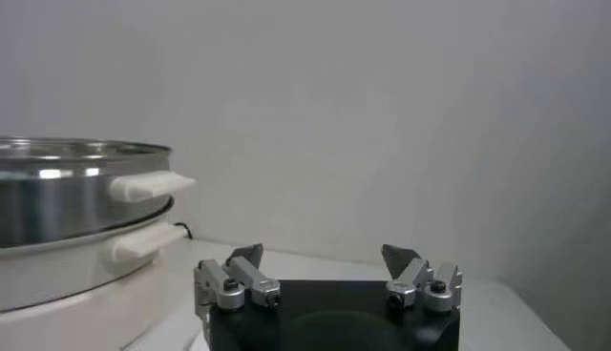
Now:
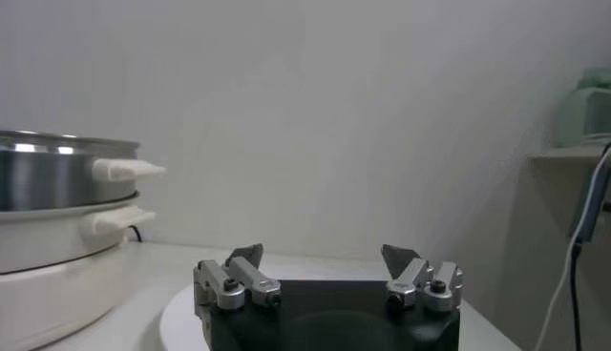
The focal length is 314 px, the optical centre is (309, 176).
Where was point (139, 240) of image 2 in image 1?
[190, 237]
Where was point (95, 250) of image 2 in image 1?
[124, 273]
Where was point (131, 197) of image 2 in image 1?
[161, 212]
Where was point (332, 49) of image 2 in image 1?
[391, 20]
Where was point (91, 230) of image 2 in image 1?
[111, 257]
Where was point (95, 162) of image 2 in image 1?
[113, 183]
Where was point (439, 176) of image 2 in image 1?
[526, 172]
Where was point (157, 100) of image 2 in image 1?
[200, 93]
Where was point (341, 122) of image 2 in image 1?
[401, 109]
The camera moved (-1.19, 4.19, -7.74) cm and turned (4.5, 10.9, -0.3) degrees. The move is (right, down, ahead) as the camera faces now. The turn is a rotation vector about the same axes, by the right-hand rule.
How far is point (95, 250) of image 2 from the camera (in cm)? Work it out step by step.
Same point in image 1: (124, 273)
Lens distortion: small
Without the rotation = (124, 273) rotated by (-4.5, -10.9, 0.3) degrees = (23, 317)
Shift in x = 23 - 95 = -72 px
Pixels from centre = 23 - 309 = -286 px
Depth = (focal length × move right - pixels from centre × move ahead) / shift = (314 × (-1.19) - (-286) × (-7.74)) / (-72) = (-373.66 - 2213.64) / (-72) = -2587.3 / (-72) = 35.9 cm
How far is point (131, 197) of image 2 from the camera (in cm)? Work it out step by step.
Same point in image 1: (161, 212)
Lens distortion: small
Without the rotation = (161, 212) rotated by (-4.5, -10.9, 0.3) degrees = (77, 242)
Shift in x = 77 - 131 = -54 px
Pixels from centre = 77 - 309 = -232 px
Depth = (focal length × move right - pixels from centre × move ahead) / shift = (314 × (-1.19) - (-232) × (-7.74)) / (-54) = (-373.66 - 1795.68) / (-54) = -2169.34 / (-54) = 40.2 cm
